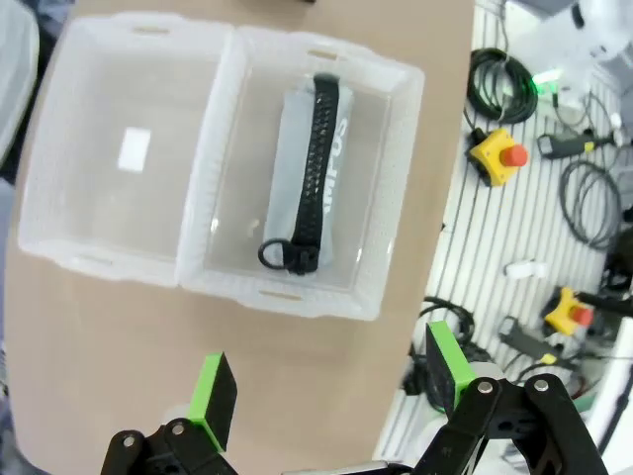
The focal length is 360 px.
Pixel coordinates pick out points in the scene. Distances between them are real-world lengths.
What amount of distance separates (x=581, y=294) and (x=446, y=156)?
0.409 metres

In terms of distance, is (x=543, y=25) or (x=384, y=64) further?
(x=543, y=25)

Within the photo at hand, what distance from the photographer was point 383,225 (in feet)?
1.309

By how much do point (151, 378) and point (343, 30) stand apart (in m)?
0.527

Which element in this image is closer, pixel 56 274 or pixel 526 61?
pixel 56 274

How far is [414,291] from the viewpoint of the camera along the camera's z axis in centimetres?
46.2

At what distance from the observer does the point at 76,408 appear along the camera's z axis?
15.90 inches

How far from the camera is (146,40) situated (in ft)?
1.166

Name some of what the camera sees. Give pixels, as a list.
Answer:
- pouch (297,168)

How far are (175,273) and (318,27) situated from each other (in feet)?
1.155

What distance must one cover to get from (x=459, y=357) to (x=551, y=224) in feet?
2.249

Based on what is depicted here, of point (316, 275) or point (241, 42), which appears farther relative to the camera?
point (316, 275)

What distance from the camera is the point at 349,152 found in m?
0.432

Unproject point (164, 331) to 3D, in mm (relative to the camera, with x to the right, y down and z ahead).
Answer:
(-195, 111, 419)

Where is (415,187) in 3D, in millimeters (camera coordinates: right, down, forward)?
(126, -72, 450)

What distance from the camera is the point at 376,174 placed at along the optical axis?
0.438m

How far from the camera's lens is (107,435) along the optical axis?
16.30 inches

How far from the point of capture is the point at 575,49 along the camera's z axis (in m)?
0.437
